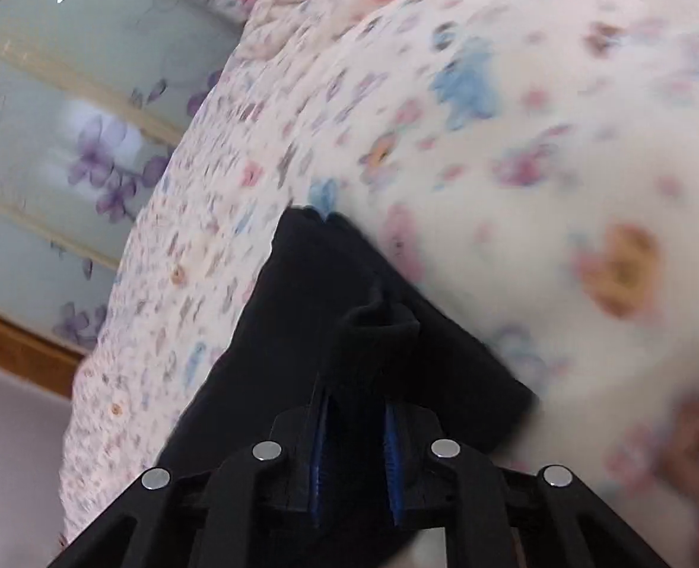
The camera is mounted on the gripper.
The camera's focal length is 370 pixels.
How far is pixel x=524, y=319 from me, looking through this camera in cm? Digits only.
9.3
Let me know the depth of the pants located at x=359, y=328. In cm, please. Digits only.
9.9
If I drew a straight line from pixel x=382, y=248 to the pants located at x=359, y=328, how long would it be in cm? Digits only.
5.4
From where this photo was taken, how far away is pixel x=171, y=523 in cm? Digits only.
5.5
Is pixel x=151, y=105 at less than 400 cm from the camera?
Yes.
Between pixel x=382, y=248 and pixel x=251, y=482, what's closest to the camera?
pixel x=251, y=482
What's the z-distance of pixel x=514, y=468 from the camera in cm? Digits only.
8.2
